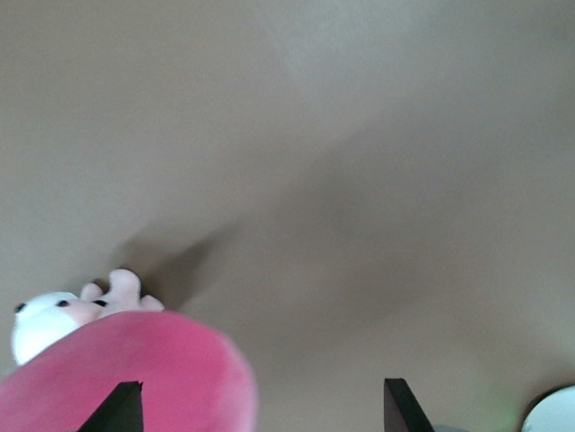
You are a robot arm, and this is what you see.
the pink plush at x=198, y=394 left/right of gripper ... Left.
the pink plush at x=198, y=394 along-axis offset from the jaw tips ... 0.9 inches.
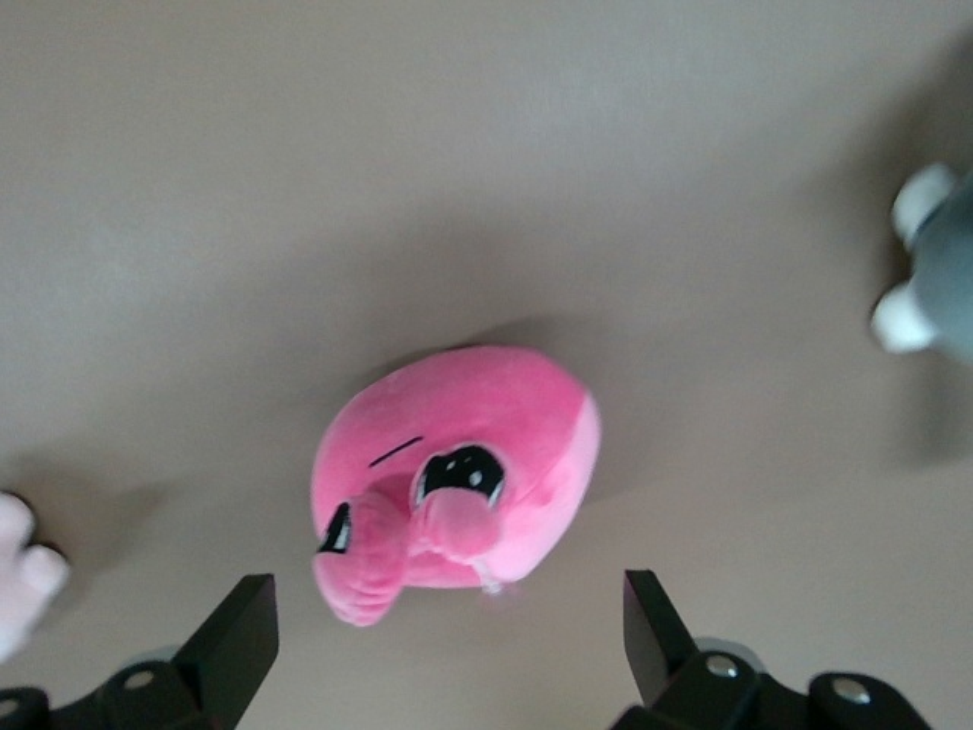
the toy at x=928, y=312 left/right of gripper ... Right.
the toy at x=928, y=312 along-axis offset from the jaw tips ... 8.0 inches.
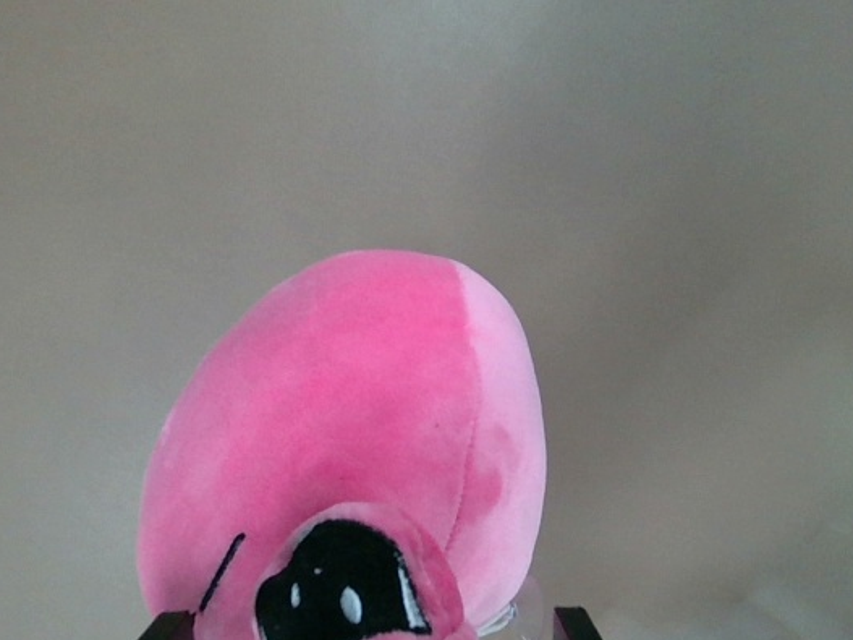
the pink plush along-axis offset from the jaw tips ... 0.4 inches.
